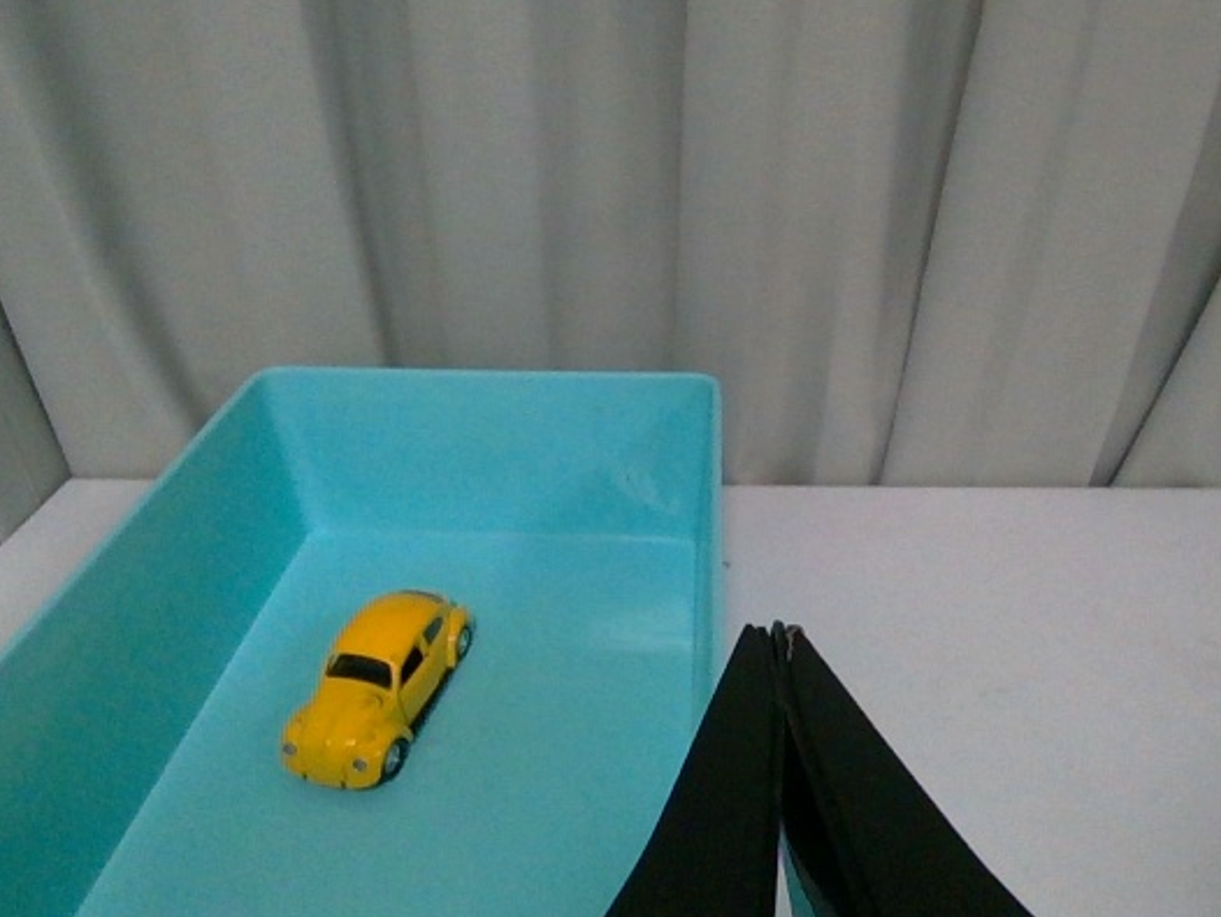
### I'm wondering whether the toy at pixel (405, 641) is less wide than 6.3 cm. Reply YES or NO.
YES

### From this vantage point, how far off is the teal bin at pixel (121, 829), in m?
0.363 m or so.

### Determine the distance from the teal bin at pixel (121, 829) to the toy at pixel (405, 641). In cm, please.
My estimate is 12.7 cm.

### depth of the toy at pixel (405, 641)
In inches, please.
It's 15.8 in away.

